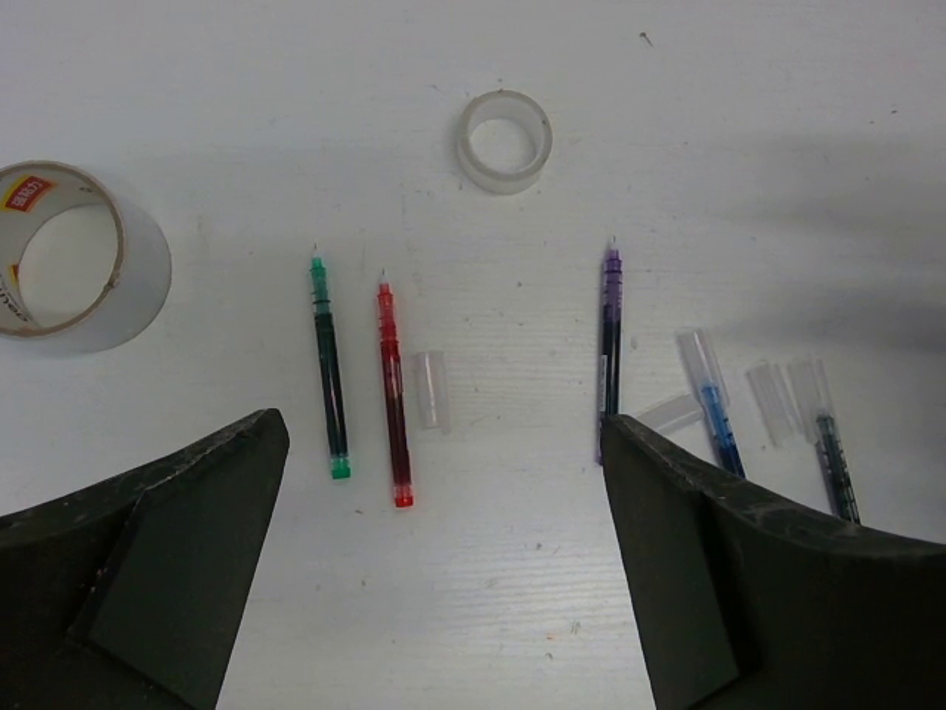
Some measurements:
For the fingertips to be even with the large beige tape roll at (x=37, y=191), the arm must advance 0.161 m.
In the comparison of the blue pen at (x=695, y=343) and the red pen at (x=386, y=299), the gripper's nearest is the red pen.
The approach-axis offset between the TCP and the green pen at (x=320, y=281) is 0.142 m.
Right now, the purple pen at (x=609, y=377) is 0.178 m from the gripper tips.
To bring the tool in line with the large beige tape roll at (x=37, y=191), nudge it left.
